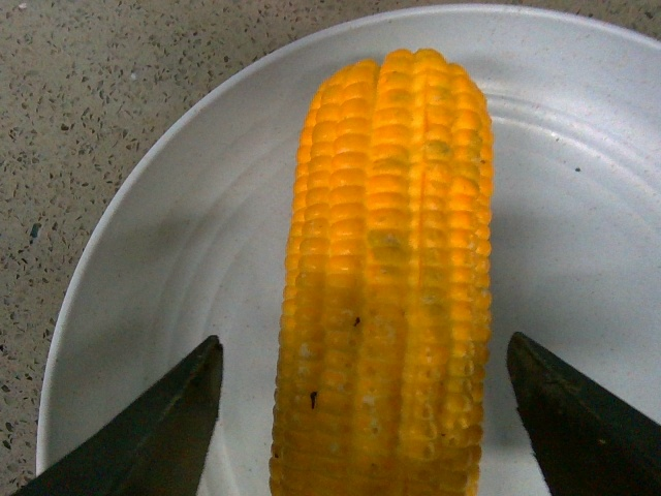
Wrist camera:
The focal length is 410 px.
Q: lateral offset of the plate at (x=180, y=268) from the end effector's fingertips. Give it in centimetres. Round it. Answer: 5 cm left.
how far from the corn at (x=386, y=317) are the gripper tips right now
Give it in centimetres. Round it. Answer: About 2 cm from the corn at (x=386, y=317).
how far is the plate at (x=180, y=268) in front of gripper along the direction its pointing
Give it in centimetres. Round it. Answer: Approx. 3 cm.
